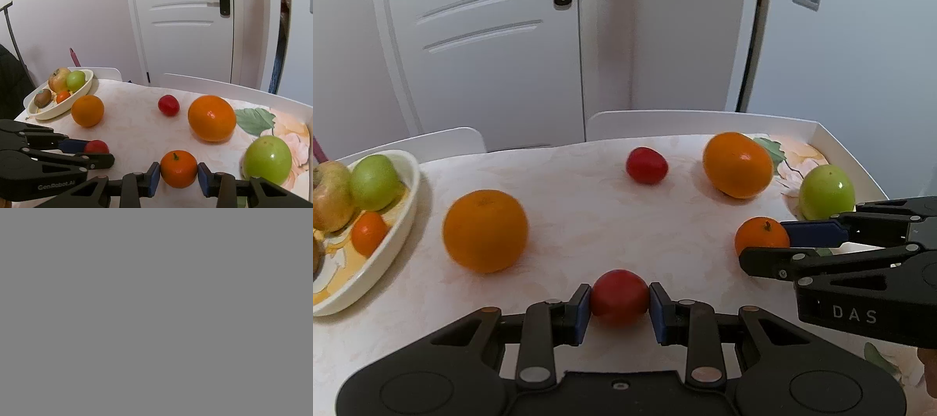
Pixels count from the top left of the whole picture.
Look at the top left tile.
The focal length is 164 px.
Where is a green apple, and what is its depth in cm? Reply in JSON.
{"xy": [268, 159], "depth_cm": 12.5}
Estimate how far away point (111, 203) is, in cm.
14.7
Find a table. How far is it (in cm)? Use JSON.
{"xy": [131, 128], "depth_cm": 23.4}
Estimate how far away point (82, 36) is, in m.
0.795
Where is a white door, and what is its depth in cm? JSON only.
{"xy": [186, 37], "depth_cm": 103.4}
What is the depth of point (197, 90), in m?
0.267
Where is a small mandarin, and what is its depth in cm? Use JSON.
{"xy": [179, 168], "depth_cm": 12.8}
